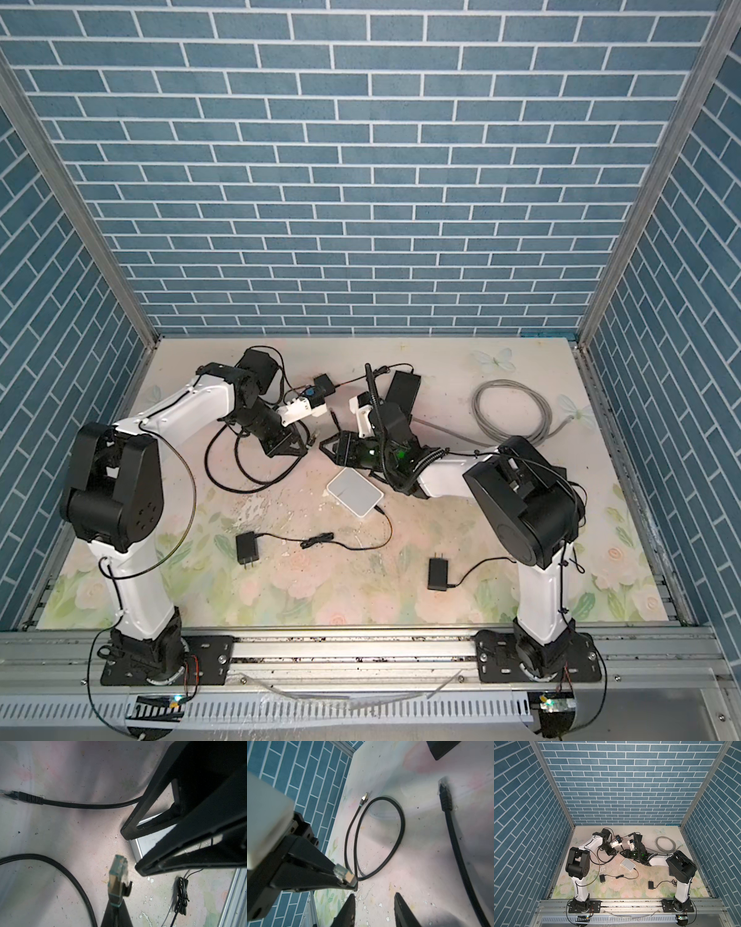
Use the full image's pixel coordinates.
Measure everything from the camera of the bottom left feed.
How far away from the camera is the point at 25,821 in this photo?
0.128 m

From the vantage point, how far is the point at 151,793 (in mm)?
78

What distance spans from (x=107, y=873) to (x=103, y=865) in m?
0.013

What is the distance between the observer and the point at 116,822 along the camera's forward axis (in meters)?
0.173

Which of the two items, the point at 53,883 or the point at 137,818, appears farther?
the point at 53,883

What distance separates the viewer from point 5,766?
0.411ft

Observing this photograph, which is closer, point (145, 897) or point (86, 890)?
point (86, 890)

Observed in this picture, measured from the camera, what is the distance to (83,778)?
0.158 metres

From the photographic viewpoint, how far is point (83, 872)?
149 mm

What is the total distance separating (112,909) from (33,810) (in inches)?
5.94

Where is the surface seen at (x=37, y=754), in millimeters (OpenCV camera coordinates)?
(-116, -100, 139)

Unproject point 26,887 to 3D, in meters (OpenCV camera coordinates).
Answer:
(-0.128, 0.065, 0.123)

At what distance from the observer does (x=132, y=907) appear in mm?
174

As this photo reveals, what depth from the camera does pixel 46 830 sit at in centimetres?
13.6

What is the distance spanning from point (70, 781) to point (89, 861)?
0.375 ft

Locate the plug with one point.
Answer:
(117,878)

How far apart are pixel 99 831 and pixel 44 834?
0.247 feet
